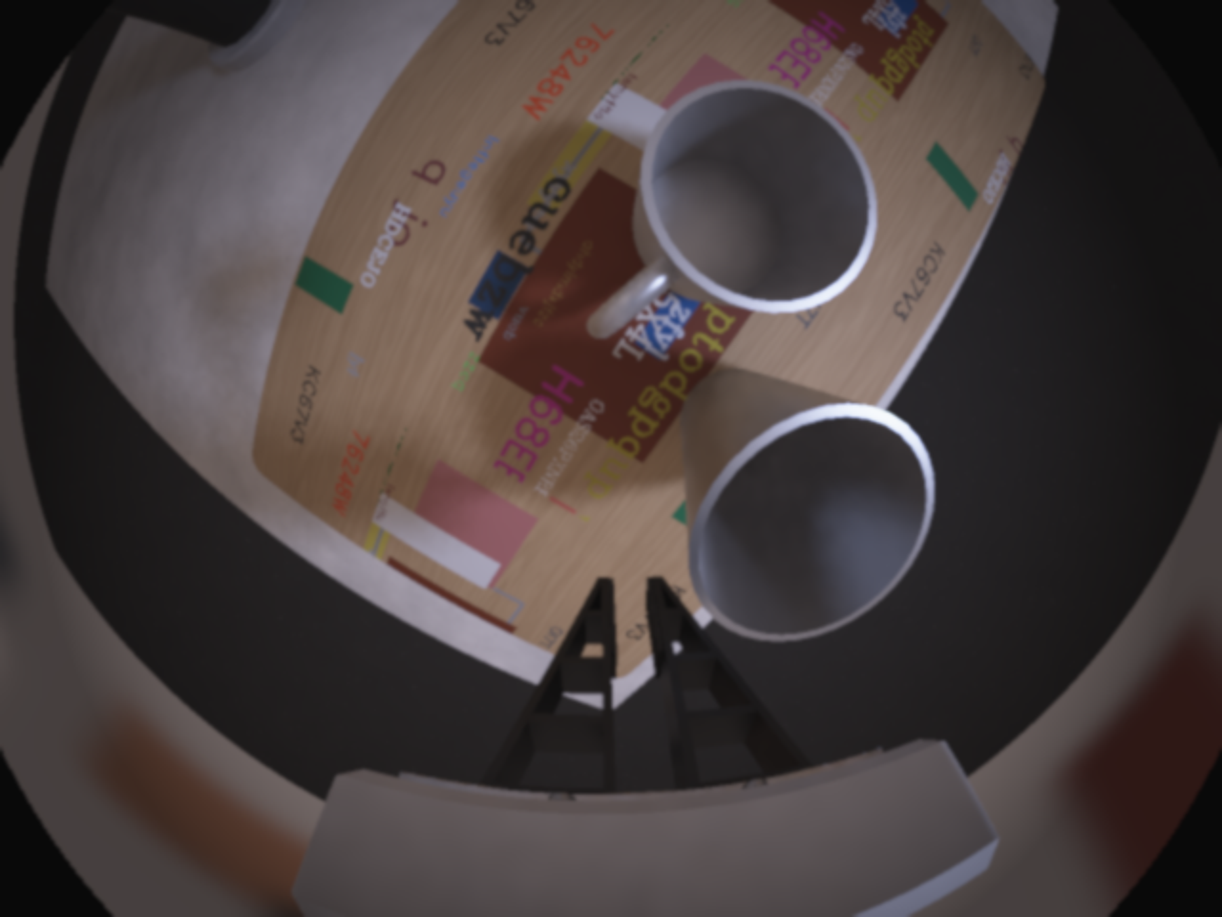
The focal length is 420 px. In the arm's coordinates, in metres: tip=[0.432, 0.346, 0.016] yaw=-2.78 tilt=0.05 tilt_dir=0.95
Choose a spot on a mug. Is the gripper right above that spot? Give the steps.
Mug: pixel (747, 205)
Going straight down, the gripper lands at: (627, 475)
Error right in the picture ≈ 0.056 m
Error up in the picture ≈ 0.146 m
Picture right, in the arm's axes = (cos(yaw), sin(yaw)) = (cos(-2.78), sin(-2.78)) = (-0.935, -0.354)
Picture up, in the arm's axes = (-sin(yaw), cos(yaw)) = (0.354, -0.935)
Move = error right * picture right + error up * picture up = 0.056 * (-0.935, -0.354) + 0.146 * (0.354, -0.935) = (-0.001, -0.156) m
New position = tip + move = (0.432, 0.346) + (-0.001, -0.156) = (0.431, 0.190) m
Length of the move = sqrt((-0.001)^2 + (-0.156)^2) = 0.156 m
Lined up (within 0.02 m)? 0.156 >= 0.02, so no
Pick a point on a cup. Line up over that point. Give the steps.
Cup: pixel (797, 503)
Going straight down, the gripper lands at: (627, 475)
Error right in the picture ≈ 0.078 m
Error up in the picture ≈ 0.010 m (as if seen from straight overhead; perspective puts the point's pixel below the landing spot)
Picture right, in the arm's axes = (cos(yaw), sin(yaw)) = (cos(-2.78), sin(-2.78)) = (-0.935, -0.354)
Picture up, in the arm's axes = (-sin(yaw), cos(yaw)) = (0.354, -0.935)
Move = error right * picture right + error up * picture up = 0.078 * (-0.935, -0.354) + 0.010 * (0.354, -0.935) = (-0.069, -0.037) m
New position = tip + move = (0.432, 0.346) + (-0.069, -0.037) = (0.363, 0.309) m
Length of the move = sqrt((-0.069)^2 + (-0.037)^2) = 0.078 m
Lined up before the move (within 0.02 m)? 0.078 >= 0.02, so no
